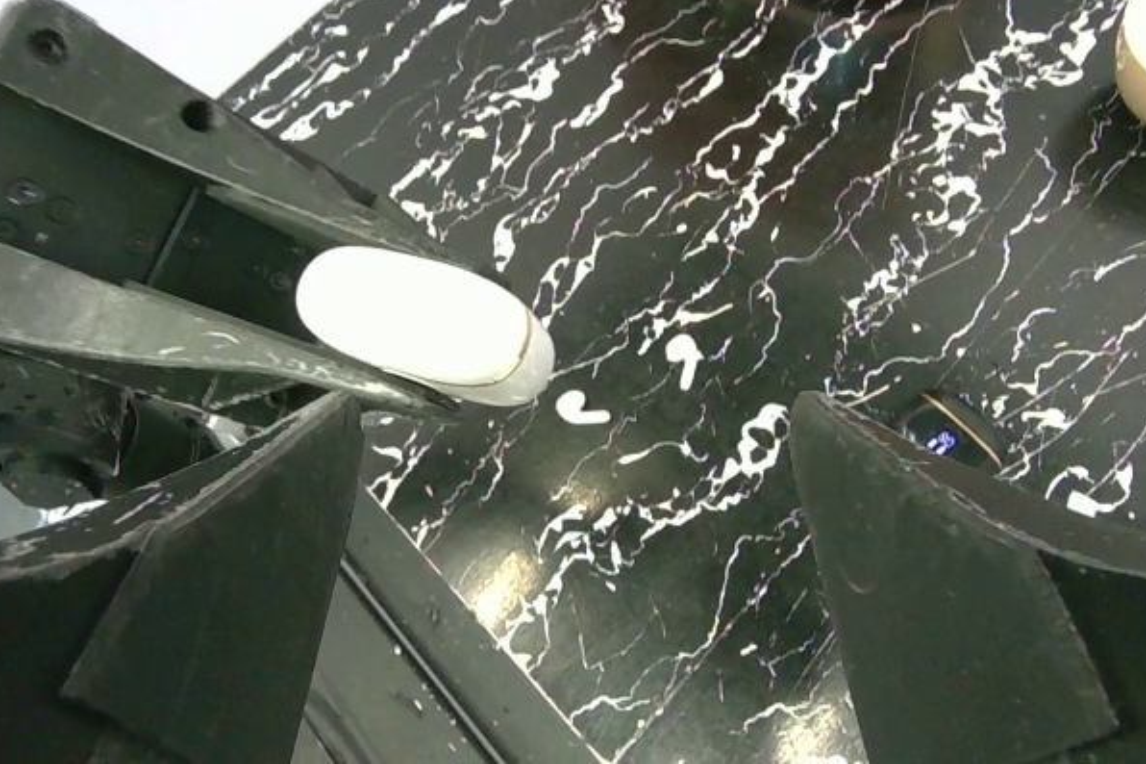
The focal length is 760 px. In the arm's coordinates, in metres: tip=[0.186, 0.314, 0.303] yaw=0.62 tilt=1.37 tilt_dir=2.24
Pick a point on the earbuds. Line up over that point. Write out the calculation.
Earbuds: pixel (572, 407)
Where the gripper would land: (707, 600)
Offset right in the image ≈ -0.072 m
Offset up in the image ≈ 0.113 m
Image right, in the arm's axes = (cos(yaw), sin(yaw)) = (cos(0.62), sin(0.62)) = (0.814, 0.581)
Image up, in the arm's axes = (-sin(yaw), cos(yaw)) = (-0.581, 0.814)
Move = offset right · image right + offset up · image up = -0.072 · (0.814, 0.581) + 0.113 · (-0.581, 0.814) = (-0.124, 0.050) m
Goal = tip + move = (0.186, 0.314) + (-0.124, 0.050) = (0.062, 0.364) m
Distance to move = √((-0.124)² + 0.050²) = 0.134 m
Lined up before moving (within 0.02 m)? 0.134 ≥ 0.02, so no
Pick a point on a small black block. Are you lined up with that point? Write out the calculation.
Small black block: pixel (946, 424)
Where the gripper would land: (707, 600)
Offset right in the image ≈ 0.131 m
Offset up in the image ≈ 0.076 m
Image right, in the arm's axes = (cos(yaw), sin(yaw)) = (cos(0.62), sin(0.62)) = (0.814, 0.581)
Image up, in the arm's axes = (-sin(yaw), cos(yaw)) = (-0.581, 0.814)
Move = offset right · image right + offset up · image up = 0.131 · (0.814, 0.581) + 0.076 · (-0.581, 0.814) = (0.062, 0.138) m
Goal = tip + move = (0.186, 0.314) + (0.062, 0.138) = (0.248, 0.452) m
Distance to move = √(0.062² + 0.138²) = 0.151 m
Lined up (within 0.02 m)? 0.151 ≥ 0.02, so no
